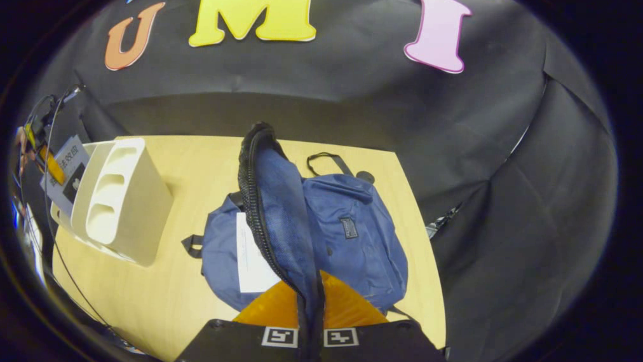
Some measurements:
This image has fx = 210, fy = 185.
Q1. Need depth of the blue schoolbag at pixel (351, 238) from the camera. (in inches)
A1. In this image, the depth of the blue schoolbag at pixel (351, 238) is roughly 13.2 inches.

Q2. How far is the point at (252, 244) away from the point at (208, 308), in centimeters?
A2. Taking depth into account, the point at (252, 244) and the point at (208, 308) are 15.0 centimeters apart.

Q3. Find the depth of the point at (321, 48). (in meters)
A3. The point at (321, 48) lies at roughly 0.350 meters from the camera.

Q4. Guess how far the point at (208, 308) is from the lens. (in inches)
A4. Measured from the camera, the point at (208, 308) is 8.9 inches away.

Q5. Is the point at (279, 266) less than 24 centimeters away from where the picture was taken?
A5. Yes.

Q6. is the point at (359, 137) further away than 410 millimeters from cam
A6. Yes.

